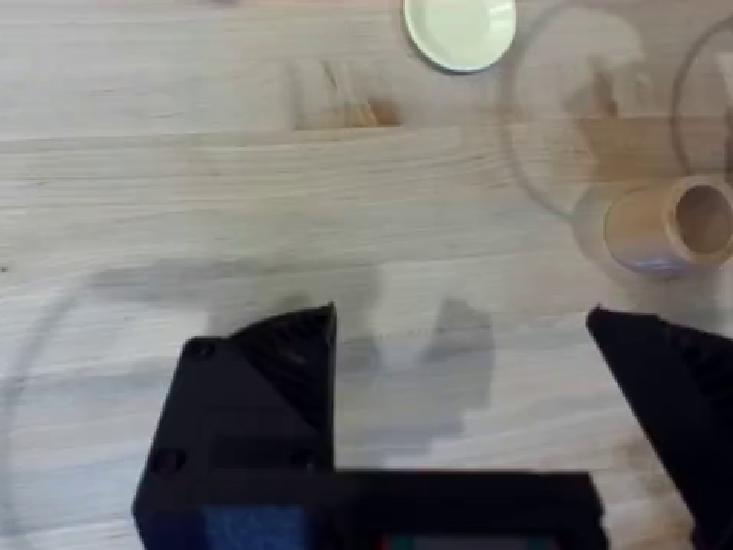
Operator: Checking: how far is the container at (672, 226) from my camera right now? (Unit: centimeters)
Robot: About 36 centimetres.
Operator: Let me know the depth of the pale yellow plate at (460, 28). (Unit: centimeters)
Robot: About 38 centimetres.
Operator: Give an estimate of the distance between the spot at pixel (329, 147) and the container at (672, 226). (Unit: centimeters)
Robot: About 22 centimetres.
